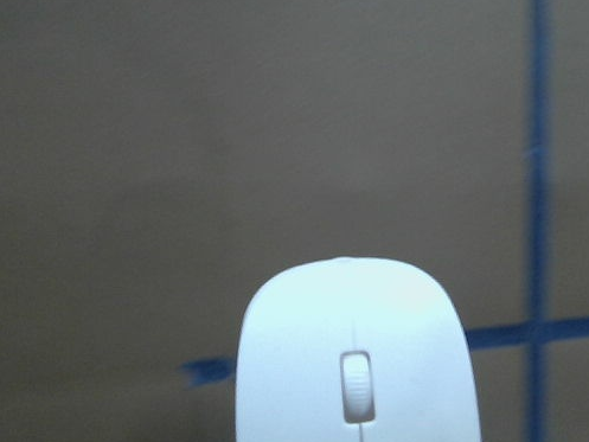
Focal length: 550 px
> Distance of pixel x=414, y=251 from the lens? In inches, please. Just the number.
9.4
> How far off is pixel x=127, y=289 from whoever took this picture? In inches, please. Just the number.
8.9
> pixel x=568, y=398 further than 20 in from cam
Yes or no?
No.
> Roughly how far is pixel x=290, y=248 from pixel x=568, y=398 in the actual scene? In inches, please. Just the number.
5.9
